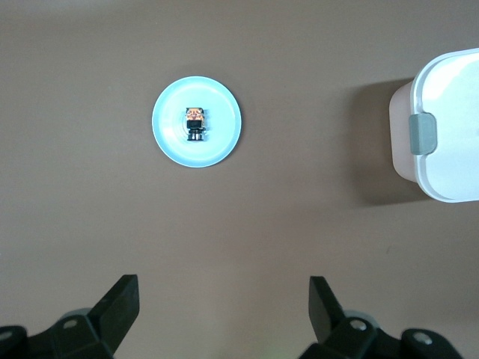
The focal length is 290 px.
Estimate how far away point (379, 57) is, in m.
0.588
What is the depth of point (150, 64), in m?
0.602
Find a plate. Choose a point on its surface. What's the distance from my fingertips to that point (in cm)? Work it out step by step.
Where the fingertips would meet: at (223, 292), depth ≈ 16.4 cm
Plate: at (222, 142), depth ≈ 60.9 cm
Ahead = object depth - fingertip depth = 60.9 - 16.4 = 44.5 cm
Right of the fingertips ≈ -3.0 cm
Down from the fingertips ≈ -14.7 cm
Total distance = √(ahead² + right² + down²) = √(44.5² + (-3.0)² + (-14.7)²) = 47.0 cm
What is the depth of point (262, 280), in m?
0.651
